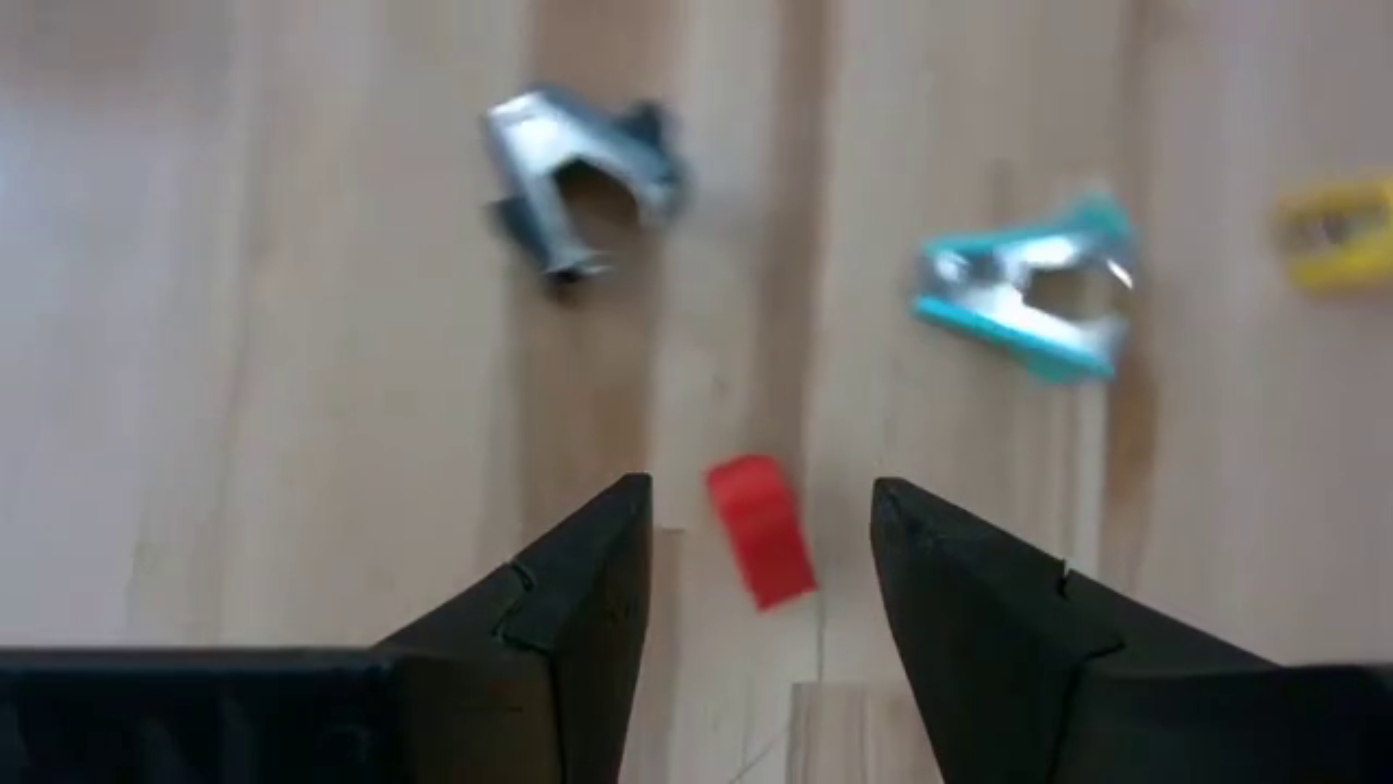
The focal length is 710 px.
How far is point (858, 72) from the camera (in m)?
0.205
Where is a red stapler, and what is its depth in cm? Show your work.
Location: (758, 530)
Endpoints: (736, 456), (794, 599)
Size in the image = sqrt((794 - 736)^2 + (599 - 456)^2) = 154 px
Real size ≈ 3.9 cm
Depth = focal length * real size / size in the image = 710 * 3.9 / 154 = 18.0 cm
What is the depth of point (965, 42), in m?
0.209
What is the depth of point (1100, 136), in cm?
21.2
